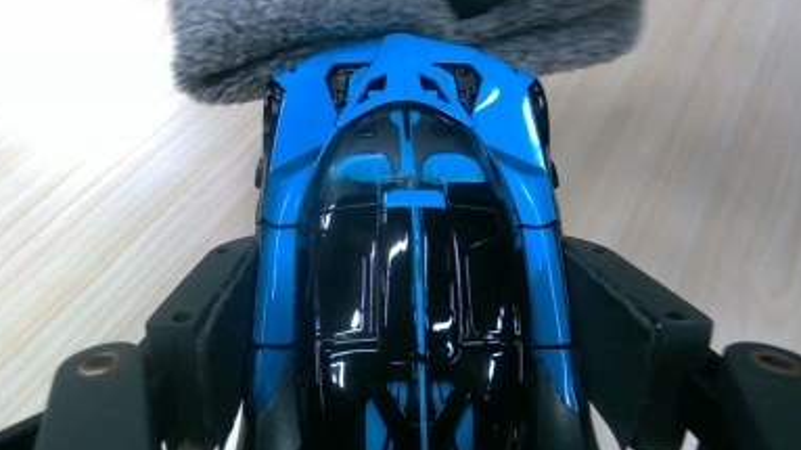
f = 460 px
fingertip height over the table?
7.8 cm

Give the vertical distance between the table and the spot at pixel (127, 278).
0.0 cm

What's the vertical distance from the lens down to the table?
18.2 cm

